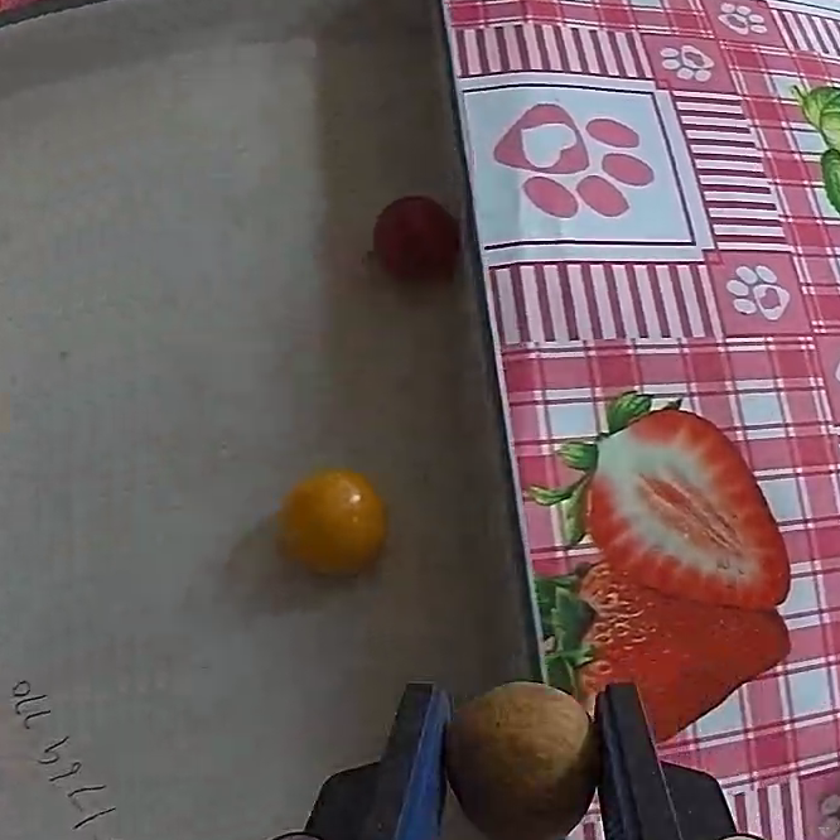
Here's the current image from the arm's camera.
1. A point further along the ray from the yellow fruit @ [328, 525] past the kiwi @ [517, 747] lies on which side of the kiwi, left or right?
Right.
2. If the yellow fruit @ [328, 525] is towed to the right on screen, is it being pulled toward the kiwi?
Yes.
3. If you crop this photo a little at a time from the top edge, which of the yellow fruit @ [328, 525] or the kiwi gets cut off first?
The yellow fruit.
